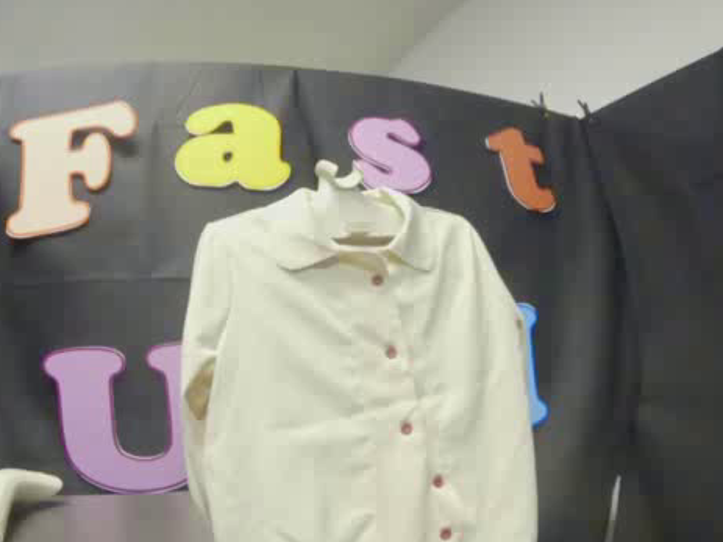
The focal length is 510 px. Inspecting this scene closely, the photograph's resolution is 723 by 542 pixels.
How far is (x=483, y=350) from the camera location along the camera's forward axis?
2.147 ft

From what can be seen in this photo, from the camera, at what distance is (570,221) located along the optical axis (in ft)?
4.120

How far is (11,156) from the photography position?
82.1 centimetres

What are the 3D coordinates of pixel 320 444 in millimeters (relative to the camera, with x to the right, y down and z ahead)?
(-39, 209, 512)

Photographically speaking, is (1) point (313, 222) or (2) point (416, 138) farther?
(2) point (416, 138)

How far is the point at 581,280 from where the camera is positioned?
1.174 metres

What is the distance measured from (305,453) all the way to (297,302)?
19.6 centimetres

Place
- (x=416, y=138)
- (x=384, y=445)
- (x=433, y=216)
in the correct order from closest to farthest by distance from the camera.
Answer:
(x=384, y=445) → (x=433, y=216) → (x=416, y=138)

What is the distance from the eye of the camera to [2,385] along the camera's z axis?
0.693m

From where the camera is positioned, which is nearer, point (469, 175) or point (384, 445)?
point (384, 445)

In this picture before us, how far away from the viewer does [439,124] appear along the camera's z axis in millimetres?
1251

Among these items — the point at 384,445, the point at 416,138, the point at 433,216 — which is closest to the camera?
the point at 384,445

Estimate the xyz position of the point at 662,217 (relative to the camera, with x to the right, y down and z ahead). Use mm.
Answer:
(769, -186, 1133)

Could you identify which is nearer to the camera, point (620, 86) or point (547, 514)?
point (547, 514)

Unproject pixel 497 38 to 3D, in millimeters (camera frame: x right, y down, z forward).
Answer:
(570, -1045, 1759)

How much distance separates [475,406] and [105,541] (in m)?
0.461

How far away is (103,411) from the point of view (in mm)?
759

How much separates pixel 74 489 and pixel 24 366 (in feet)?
0.877

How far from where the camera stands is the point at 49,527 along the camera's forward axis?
34.4 centimetres

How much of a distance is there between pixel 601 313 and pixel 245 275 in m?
0.901

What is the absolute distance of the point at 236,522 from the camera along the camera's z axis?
17.65 inches

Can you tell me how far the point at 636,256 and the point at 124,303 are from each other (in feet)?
3.927

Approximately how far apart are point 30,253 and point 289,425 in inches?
24.89
